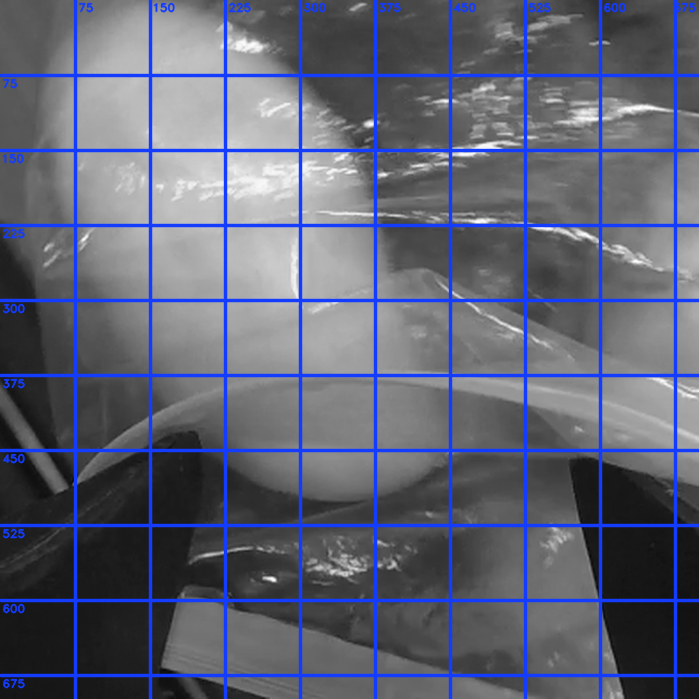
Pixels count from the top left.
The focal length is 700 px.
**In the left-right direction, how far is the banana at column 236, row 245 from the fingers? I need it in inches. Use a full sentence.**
The off-center distance of the banana at column 236, row 245 from the gripper centerline is 1.2 in to the left.

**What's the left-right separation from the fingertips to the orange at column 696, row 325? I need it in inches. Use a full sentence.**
For the fingers to line up with the orange at column 696, row 325, the hand should shift 3.1 in to the right.

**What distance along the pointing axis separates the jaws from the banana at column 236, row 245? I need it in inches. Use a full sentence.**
Depth-wise, along the approach, the banana at column 236, row 245 lies in front of the fingers by 1.0 in.

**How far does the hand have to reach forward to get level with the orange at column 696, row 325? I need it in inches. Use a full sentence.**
Along the tool axis, the orange at column 696, row 325 sits beyond the tool tip by 1.5 in.

